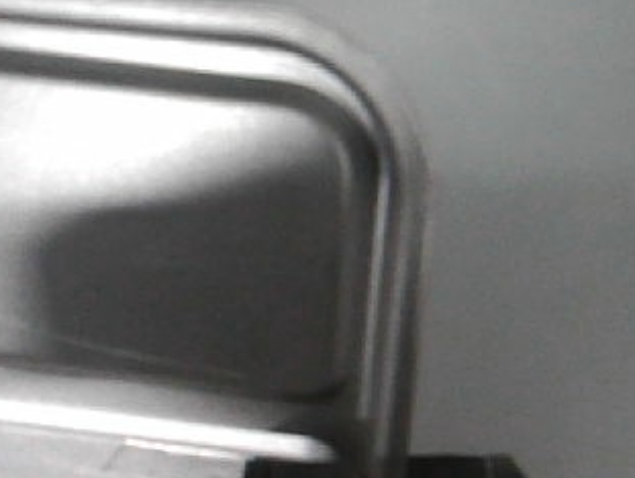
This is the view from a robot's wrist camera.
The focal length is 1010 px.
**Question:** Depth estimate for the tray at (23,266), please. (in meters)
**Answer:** Somewhere near 0.133 meters.

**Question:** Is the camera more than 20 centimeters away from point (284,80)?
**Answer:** No

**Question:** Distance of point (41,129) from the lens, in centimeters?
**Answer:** Roughly 12.4 centimeters.

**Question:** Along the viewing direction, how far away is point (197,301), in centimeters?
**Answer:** 13.0 centimeters or so.

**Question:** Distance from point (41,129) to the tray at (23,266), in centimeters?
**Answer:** Best guess: 2.0 centimeters.

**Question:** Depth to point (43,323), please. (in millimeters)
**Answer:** 134 millimeters or so.

